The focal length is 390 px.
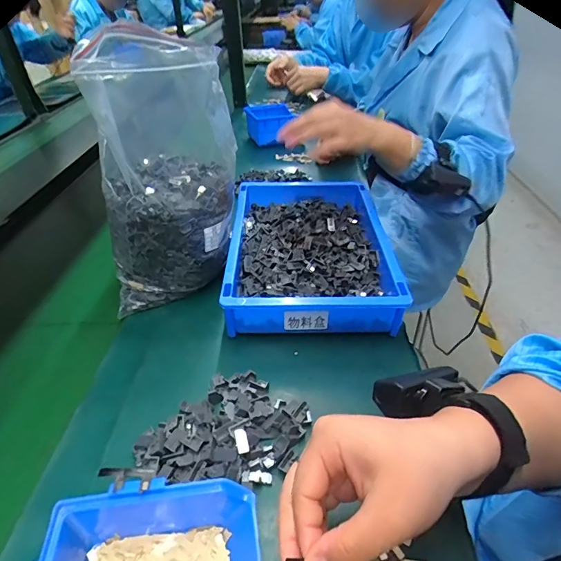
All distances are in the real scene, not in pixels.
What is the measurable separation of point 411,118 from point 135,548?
0.705 m

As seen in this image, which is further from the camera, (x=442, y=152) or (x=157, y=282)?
(x=442, y=152)

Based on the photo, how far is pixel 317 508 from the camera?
21.7 centimetres

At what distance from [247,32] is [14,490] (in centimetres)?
257.8

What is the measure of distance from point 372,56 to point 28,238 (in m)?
1.144

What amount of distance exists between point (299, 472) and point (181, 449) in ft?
0.509

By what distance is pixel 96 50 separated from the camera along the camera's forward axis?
36.4 centimetres

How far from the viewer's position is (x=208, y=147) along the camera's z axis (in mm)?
516

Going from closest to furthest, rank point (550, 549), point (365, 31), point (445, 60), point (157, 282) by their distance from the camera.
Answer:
point (550, 549), point (157, 282), point (445, 60), point (365, 31)

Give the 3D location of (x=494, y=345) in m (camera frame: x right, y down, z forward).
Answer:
(0.767, 0.234, 1.387)

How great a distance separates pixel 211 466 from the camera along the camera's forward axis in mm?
328

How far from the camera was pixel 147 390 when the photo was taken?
1.350ft

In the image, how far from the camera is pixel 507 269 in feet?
5.230

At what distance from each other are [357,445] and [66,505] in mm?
203

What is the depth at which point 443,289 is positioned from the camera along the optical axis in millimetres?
929

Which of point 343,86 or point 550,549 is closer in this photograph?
point 550,549

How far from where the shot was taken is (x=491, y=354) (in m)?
1.346

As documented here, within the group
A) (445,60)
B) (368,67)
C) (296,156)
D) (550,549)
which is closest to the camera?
(550,549)

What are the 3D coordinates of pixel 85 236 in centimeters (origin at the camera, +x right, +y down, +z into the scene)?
(-41.7, -9.4, 82.6)

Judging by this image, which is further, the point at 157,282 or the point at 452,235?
the point at 452,235

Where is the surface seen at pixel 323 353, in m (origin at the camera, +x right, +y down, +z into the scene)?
(0.050, 0.084, 0.448)

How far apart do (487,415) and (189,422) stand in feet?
0.837

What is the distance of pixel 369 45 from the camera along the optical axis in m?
1.315
